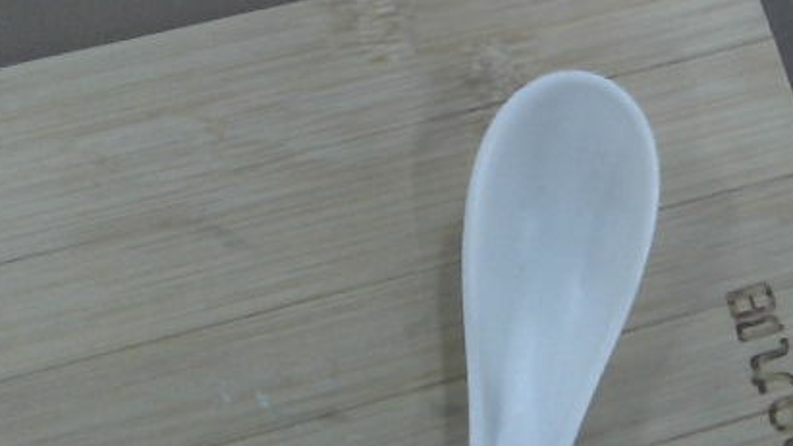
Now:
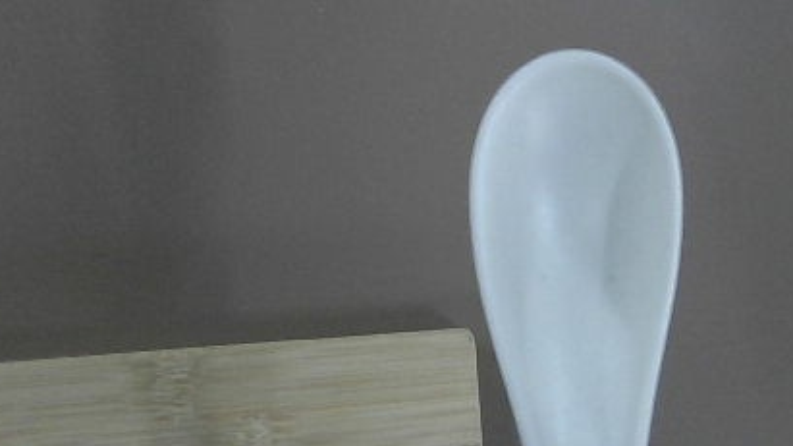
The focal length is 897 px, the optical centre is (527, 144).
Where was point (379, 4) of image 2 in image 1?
out of view
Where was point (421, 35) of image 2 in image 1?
out of view
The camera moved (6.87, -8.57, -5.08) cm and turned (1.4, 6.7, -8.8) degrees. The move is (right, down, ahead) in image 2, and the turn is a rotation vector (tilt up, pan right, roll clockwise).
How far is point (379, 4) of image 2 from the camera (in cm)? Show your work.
Same point in image 1: out of view, so can't triangulate
Depth ~ 29.4 cm
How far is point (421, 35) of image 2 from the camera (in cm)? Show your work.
Same point in image 1: out of view, so can't triangulate
Depth ~ 29.5 cm
